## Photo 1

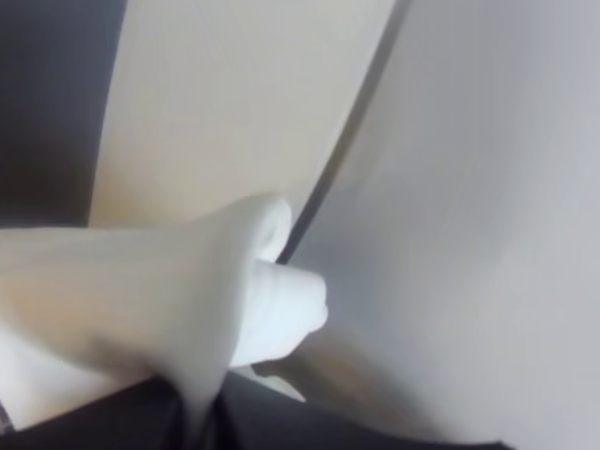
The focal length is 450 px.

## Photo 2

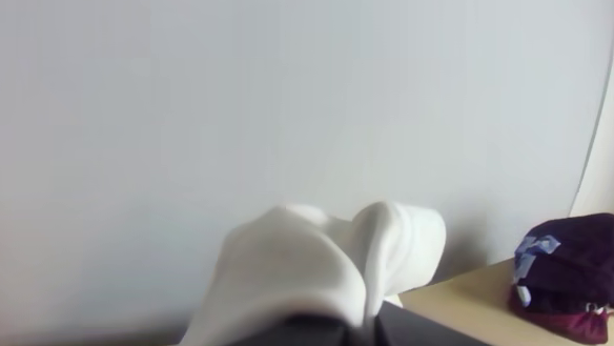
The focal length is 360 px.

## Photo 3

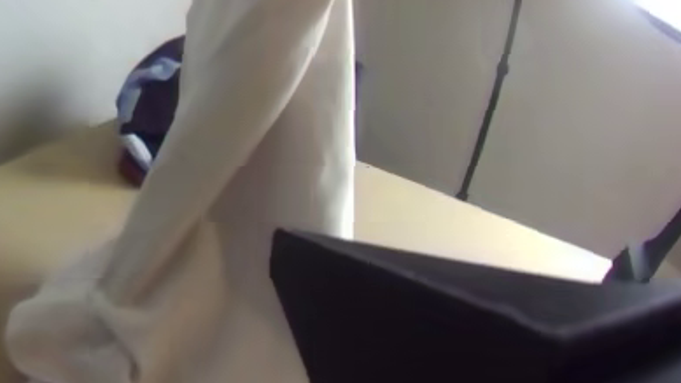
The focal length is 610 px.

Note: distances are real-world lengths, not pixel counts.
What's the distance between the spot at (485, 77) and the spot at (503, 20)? 19.6 cm
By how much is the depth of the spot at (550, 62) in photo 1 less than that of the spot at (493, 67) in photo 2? 21.6 cm
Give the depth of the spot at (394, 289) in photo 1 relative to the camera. 59.6 cm
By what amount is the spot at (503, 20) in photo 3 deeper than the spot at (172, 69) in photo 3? 120.2 cm
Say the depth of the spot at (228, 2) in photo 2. 44.4 cm
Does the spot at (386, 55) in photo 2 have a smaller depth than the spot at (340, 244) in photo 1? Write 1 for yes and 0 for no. 1
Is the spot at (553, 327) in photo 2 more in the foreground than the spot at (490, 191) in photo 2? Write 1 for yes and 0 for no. 1
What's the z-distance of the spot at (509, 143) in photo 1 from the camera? 45.9 cm
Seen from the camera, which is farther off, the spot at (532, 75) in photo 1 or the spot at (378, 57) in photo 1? The spot at (378, 57) in photo 1
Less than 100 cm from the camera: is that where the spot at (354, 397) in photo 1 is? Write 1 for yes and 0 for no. 1
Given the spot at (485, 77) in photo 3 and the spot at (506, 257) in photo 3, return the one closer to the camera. The spot at (506, 257) in photo 3
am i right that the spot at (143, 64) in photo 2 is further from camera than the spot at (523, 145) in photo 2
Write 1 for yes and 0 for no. 0
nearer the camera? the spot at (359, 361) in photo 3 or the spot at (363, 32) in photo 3 The spot at (359, 361) in photo 3
